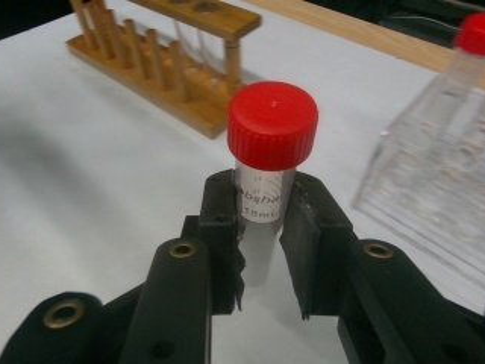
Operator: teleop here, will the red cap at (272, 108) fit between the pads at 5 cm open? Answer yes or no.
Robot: Yes
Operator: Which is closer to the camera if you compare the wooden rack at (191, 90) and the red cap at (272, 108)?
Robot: The nearer one is the red cap.
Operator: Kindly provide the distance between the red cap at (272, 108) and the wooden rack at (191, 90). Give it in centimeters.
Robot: Best guess: 25.2 cm.
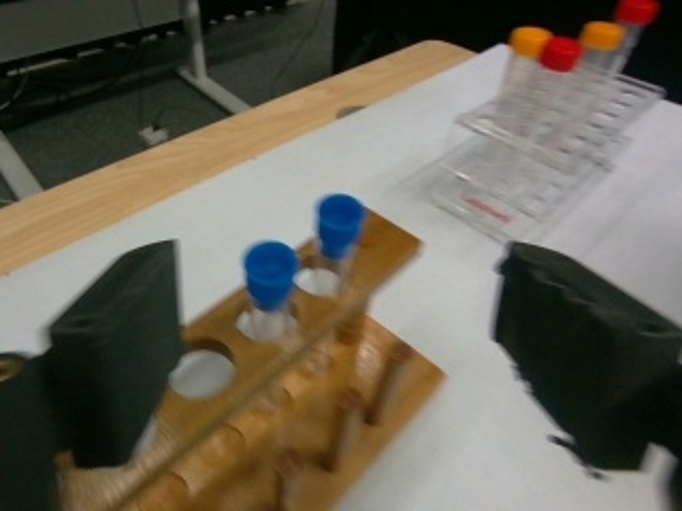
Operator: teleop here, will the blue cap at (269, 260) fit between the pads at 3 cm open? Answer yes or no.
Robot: Yes
